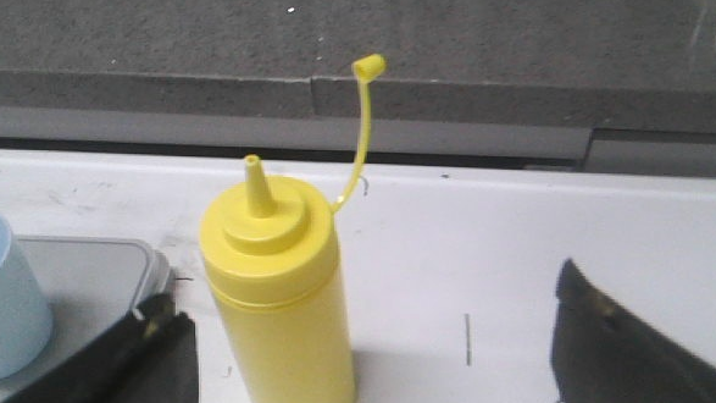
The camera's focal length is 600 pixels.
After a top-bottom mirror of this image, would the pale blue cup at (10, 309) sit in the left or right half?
left
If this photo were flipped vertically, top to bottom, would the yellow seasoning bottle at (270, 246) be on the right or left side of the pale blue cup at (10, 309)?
right
